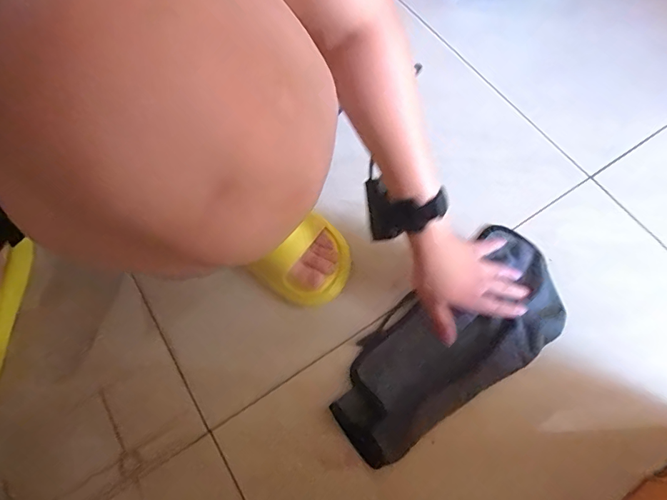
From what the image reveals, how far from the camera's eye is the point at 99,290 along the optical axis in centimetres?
57.1

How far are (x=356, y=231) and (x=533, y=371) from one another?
0.273 meters

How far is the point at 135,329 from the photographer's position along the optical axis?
54.8cm

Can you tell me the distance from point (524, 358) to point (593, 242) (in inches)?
7.26

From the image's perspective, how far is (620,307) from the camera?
52.8 cm

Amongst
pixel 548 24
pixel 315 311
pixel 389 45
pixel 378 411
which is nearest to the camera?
pixel 389 45

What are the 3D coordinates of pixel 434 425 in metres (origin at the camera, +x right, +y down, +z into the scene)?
(0.112, 0.195, 0.484)

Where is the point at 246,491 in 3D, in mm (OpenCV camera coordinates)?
(-94, 261, 472)

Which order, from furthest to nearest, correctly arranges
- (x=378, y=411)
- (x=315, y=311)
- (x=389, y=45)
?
(x=315, y=311), (x=378, y=411), (x=389, y=45)

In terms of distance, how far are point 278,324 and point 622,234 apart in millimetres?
458

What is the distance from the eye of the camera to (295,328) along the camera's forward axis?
546mm

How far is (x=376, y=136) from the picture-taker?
404 mm

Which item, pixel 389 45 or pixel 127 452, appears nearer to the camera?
pixel 389 45

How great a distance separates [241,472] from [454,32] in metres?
0.747

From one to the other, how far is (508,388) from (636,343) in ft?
0.545

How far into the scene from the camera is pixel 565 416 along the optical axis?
0.488m

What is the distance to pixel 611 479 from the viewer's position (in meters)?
0.464

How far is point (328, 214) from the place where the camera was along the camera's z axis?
1.947 feet

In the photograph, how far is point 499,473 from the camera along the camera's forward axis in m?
0.471

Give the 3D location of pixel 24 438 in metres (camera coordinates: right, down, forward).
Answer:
(-0.349, 0.213, 0.492)

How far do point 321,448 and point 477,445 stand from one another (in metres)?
0.173

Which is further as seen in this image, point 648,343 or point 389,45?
point 648,343
